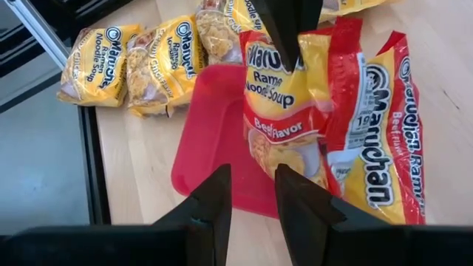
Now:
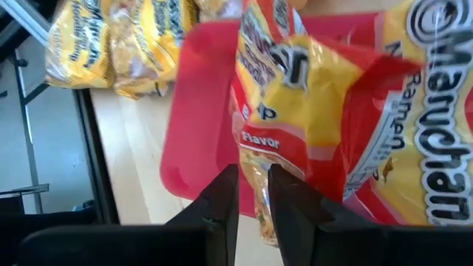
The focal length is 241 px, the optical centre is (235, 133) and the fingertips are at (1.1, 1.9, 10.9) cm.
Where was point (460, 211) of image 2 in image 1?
[384, 196]
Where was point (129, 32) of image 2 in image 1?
[146, 63]
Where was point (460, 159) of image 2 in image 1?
[384, 165]
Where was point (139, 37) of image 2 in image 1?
[154, 68]
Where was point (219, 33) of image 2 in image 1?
[226, 73]
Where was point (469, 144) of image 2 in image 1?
[389, 156]
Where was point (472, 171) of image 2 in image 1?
[390, 171]
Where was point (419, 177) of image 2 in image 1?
[363, 176]
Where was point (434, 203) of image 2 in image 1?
[371, 192]
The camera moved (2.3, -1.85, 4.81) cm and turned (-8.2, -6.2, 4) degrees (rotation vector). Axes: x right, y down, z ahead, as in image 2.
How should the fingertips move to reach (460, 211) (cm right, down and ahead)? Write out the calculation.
In image 1: (384, 196)
Lens distortion: small
Without the rotation = (384, 196) rotated by (8.2, 6.2, -4) degrees = (422, 152)
Parallax in y = 152 - 211 = -59 px
Pixels from centre = 152 - 133 = 19 px
Depth = (focal length * move down - pixels from centre * move ahead) / parallax = (241 * (-1.85) - 19 * 4.81) / (-59) = (-445.85 - 91.39) / (-59) = -537.24 / (-59) = 9.1 cm
Right of the camera = (x - centre x) * depth / focal length = (460 - 235) * 9.1 / 241 = 8.5 cm
Down from the camera = (y - centre y) * depth / focal length = (211 - 133) * 9.1 / 241 = 2.9 cm
From the fingertips = (right, down, depth) - fingertips = (8.5, 2.9, 9.1) - (1.1, 1.9, 10.9) = (7.4, 1.0, -1.8) cm
Would the fingertips close on that exact spot? no
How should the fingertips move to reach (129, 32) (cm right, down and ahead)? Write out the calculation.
In image 1: (146, 63)
Lens distortion: small
Without the rotation = (146, 63) rotated by (8.2, 6.2, -4) degrees = (165, 33)
Parallax in x = 165 - 129 = 36 px
Pixels from centre = 165 - 235 = -70 px
Depth = (focal length * move right - pixels from centre * move ahead) / parallax = (241 * 2.3 - (-70) * 4.81) / 36 = (554.3 - (-336.7)) / 36 = 891 / 36 = 24.8 cm
Right of the camera ~ -11.0 cm
Down from the camera ~ -10.6 cm
From the fingertips = (right, down, depth) - fingertips = (-11.0, -10.6, 24.8) - (1.1, 1.9, 10.9) = (-12.1, -12.5, 13.9) cm
Would the fingertips close on that exact spot? no
